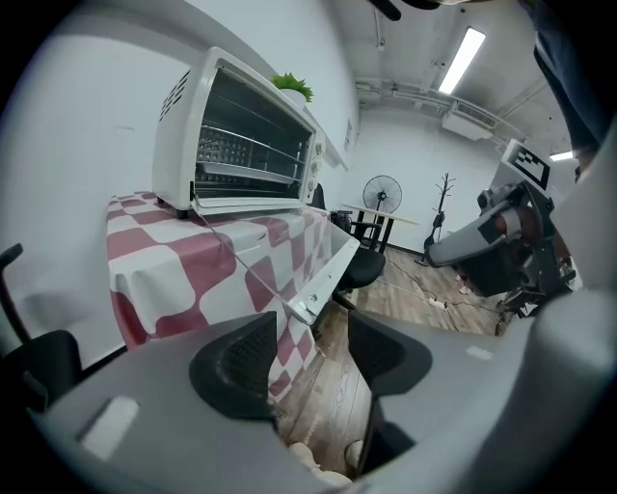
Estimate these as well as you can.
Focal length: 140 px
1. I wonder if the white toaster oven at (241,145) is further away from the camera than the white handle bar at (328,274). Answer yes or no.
Yes.
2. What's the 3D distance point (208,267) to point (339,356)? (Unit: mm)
842 mm.
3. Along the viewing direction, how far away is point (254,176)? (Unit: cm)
27.9 cm.
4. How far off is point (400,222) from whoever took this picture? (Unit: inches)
99.1 in.
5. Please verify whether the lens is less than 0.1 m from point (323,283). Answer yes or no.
No.
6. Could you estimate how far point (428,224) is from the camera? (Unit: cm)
230.5 cm.
